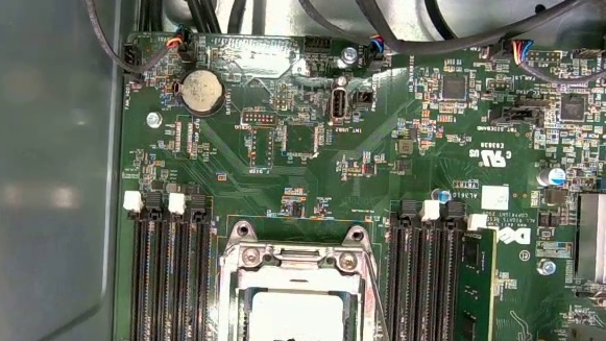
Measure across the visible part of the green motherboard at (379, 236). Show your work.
Physical span ~ 22.7 cm
Edges: (118, 228), (594, 243)
Span in pixels = sqrt((594 - 118)**2 + (243 - 228)**2) = 476 px
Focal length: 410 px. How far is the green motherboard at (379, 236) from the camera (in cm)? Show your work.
Depth = focal length * physical span / span in pixels = 410 * 22.7 / 476 = 19.6 cm
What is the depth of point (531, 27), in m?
0.186
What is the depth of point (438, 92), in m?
0.201
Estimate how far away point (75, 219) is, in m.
0.169
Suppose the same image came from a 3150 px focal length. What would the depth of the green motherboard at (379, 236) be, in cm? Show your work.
Depth = focal length * physical span / span in pixels = 3150 * 22.7 / 476 = 150.2 cm
